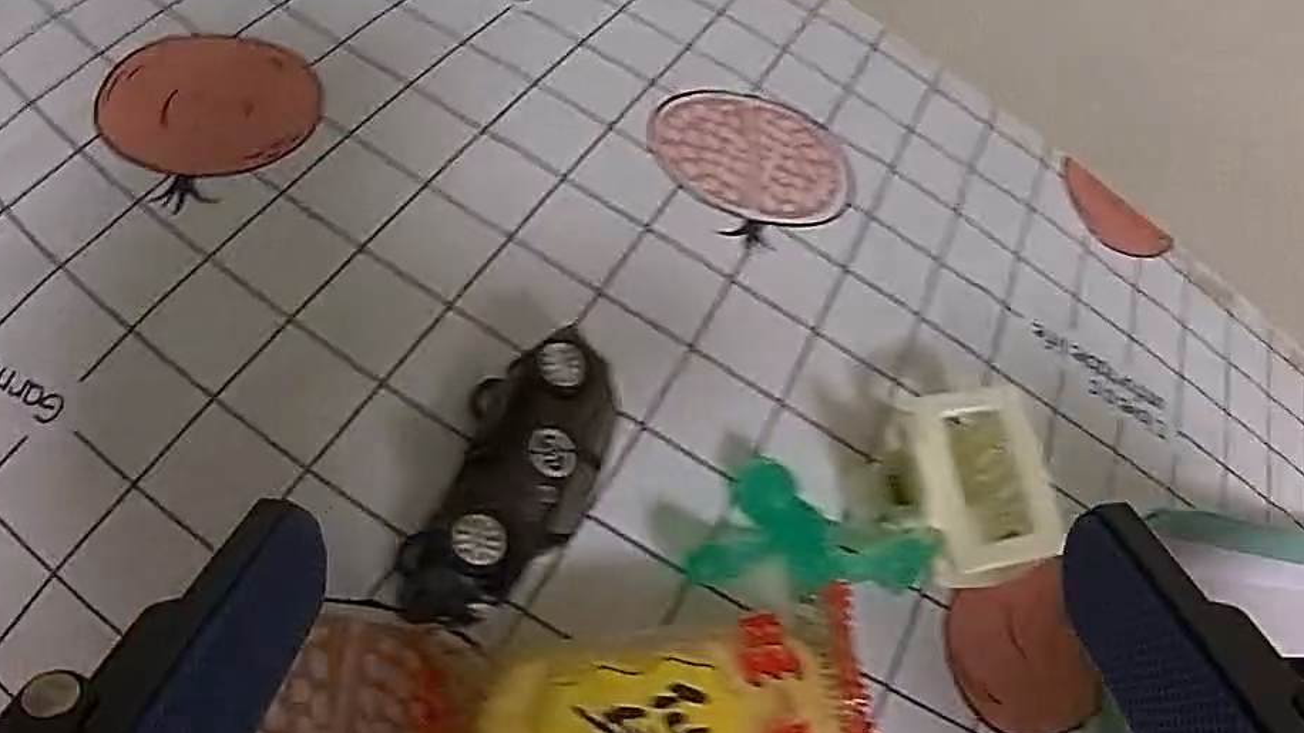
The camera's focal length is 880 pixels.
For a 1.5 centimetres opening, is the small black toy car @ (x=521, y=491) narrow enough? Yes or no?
no
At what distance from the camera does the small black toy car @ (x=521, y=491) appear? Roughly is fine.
That's 17 centimetres.
